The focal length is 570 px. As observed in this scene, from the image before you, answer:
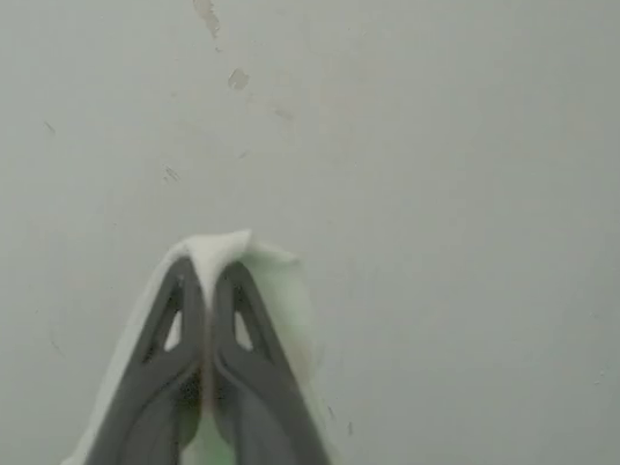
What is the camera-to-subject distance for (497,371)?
507 millimetres

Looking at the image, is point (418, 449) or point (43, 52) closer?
point (43, 52)

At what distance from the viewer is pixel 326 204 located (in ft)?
1.589

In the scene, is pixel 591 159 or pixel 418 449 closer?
pixel 591 159

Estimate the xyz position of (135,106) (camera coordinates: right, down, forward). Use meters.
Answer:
(-0.151, -0.109, 0.475)

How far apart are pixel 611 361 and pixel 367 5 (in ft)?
1.110

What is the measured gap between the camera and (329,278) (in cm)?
49.9

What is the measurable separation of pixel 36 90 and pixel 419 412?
1.449ft

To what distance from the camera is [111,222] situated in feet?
1.655

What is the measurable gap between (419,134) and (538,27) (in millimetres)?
112

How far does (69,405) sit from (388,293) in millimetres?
339

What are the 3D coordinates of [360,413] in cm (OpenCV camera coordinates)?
(4.2, 16.0, 53.0)

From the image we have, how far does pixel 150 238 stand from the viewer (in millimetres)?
505

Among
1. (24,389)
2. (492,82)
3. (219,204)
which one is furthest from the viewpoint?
(24,389)

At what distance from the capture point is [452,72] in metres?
0.451

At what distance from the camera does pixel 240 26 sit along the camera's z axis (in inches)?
17.87

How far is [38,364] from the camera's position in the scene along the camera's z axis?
55.4 cm

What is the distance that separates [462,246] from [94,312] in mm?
336

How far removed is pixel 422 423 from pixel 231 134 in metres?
0.299

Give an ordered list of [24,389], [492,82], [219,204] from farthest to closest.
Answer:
[24,389]
[219,204]
[492,82]

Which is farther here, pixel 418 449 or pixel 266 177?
pixel 418 449

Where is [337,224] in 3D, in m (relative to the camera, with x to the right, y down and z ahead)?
(0.021, -0.006, 0.487)

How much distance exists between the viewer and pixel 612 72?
443mm
